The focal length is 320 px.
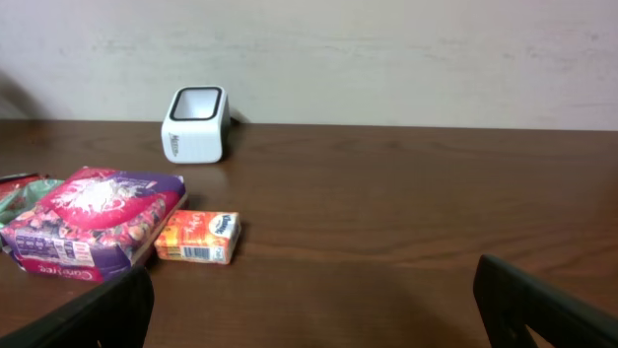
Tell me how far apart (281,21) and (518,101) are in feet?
1.432

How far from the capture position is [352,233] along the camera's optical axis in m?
0.352

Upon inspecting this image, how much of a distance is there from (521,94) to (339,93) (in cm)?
31.8

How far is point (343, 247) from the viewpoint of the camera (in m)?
0.333

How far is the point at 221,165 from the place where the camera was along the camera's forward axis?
482 millimetres

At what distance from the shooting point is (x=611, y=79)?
0.533m

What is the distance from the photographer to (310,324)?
26.0 cm

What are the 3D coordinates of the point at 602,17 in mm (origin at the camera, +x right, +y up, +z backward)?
(448, 239, -488)

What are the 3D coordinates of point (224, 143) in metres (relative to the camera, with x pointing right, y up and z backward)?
(-0.134, 0.049, -0.505)

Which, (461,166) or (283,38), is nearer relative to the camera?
(461,166)

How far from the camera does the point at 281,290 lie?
0.949ft

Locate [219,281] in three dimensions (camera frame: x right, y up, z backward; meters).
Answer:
(-0.084, -0.100, -0.298)

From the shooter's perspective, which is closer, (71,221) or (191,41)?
(71,221)

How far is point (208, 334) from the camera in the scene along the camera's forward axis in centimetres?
25.3

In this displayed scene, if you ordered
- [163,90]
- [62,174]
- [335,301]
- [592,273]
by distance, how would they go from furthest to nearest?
[163,90]
[62,174]
[592,273]
[335,301]

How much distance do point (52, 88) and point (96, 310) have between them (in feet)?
2.431

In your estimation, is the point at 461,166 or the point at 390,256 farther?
the point at 461,166

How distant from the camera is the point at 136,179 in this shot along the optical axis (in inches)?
13.31

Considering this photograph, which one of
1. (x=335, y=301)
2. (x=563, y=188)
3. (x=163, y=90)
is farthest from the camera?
(x=163, y=90)

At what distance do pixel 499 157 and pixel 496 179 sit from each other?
0.243ft

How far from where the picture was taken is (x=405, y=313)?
267 mm

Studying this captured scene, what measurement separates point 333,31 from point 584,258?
44.8cm

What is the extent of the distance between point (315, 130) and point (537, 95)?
1.287 ft
